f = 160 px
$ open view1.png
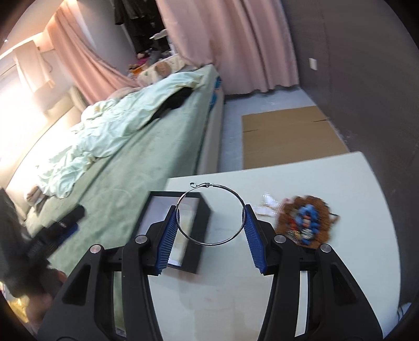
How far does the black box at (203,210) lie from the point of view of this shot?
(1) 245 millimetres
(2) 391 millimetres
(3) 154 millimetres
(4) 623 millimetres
(1)
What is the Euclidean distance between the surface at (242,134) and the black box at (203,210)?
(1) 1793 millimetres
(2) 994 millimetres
(2)
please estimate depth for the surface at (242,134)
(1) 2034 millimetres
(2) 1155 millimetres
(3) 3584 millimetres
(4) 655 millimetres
(2)
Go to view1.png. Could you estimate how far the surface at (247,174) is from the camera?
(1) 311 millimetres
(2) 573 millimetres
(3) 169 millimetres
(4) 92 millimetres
(1)
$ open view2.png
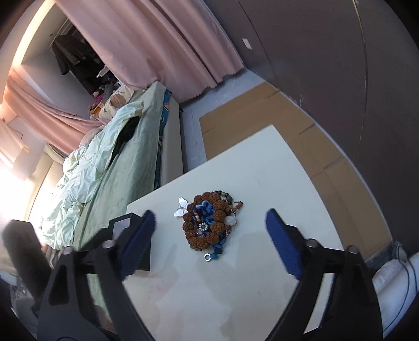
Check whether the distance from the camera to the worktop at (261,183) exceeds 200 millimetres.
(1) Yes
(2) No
(1)
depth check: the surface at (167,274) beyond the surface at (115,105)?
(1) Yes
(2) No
(2)
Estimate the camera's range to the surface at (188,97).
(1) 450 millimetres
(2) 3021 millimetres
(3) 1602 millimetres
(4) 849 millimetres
(3)
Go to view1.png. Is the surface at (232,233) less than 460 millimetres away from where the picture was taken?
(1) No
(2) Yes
(2)
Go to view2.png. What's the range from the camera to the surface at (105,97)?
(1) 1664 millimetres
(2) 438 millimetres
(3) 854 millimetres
(1)
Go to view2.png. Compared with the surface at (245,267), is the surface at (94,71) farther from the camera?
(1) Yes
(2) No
(1)
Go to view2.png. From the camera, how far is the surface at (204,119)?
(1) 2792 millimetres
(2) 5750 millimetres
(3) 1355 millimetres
(3)
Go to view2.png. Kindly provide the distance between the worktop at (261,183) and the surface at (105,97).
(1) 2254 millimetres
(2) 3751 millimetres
(1)
